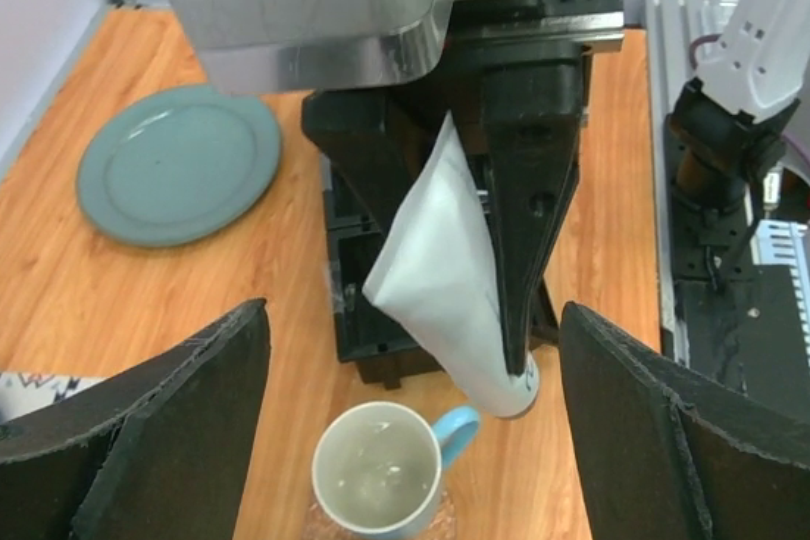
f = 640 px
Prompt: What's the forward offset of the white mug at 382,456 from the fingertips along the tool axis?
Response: 8.9 centimeters.

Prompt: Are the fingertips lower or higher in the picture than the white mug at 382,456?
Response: Higher.

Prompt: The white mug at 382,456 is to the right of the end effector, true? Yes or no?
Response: No.

